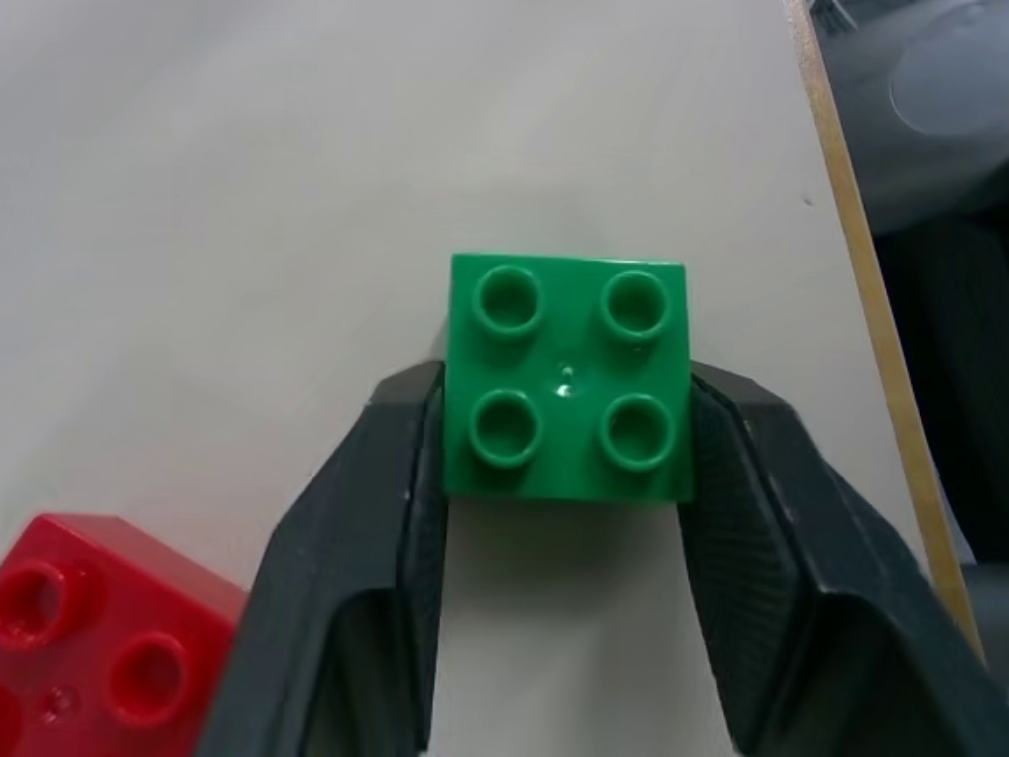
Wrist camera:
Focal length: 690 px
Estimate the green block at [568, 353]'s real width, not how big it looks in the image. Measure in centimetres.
3.2 cm
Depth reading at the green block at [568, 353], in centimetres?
9.1 cm
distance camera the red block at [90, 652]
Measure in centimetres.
8.5 cm
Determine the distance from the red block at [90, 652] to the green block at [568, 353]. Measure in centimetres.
7.1 cm
